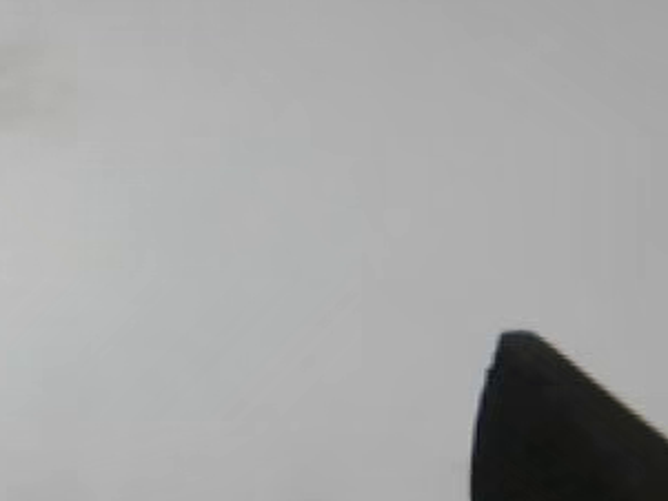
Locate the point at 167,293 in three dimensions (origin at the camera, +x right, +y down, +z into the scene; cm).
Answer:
(-4.8, 1.3, 31.0)

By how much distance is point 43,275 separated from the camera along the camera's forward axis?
12.09 inches

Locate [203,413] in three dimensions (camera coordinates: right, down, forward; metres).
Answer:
(-0.037, 0.045, 0.303)

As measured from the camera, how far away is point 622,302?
324 mm

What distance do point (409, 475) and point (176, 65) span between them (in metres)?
0.14

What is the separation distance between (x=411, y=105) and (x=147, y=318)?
4.01 inches

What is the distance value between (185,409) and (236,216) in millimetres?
58

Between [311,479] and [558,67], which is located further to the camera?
[558,67]

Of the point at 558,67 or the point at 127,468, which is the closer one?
the point at 127,468

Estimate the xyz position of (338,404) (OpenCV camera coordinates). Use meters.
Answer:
(0.001, 0.043, 0.308)

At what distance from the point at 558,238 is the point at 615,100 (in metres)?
0.05

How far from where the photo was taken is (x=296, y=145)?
0.32 metres

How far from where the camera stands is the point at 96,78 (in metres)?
0.32

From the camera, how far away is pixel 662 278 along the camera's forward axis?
12.87 inches

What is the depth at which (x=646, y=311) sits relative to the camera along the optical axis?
0.32m

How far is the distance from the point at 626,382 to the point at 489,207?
0.06 metres

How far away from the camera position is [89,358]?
0.30 metres

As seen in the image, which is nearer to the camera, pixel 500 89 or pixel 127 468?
pixel 127 468

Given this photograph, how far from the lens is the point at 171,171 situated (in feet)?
1.04

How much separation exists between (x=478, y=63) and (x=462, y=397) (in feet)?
0.33

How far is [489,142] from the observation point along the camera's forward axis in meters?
0.33
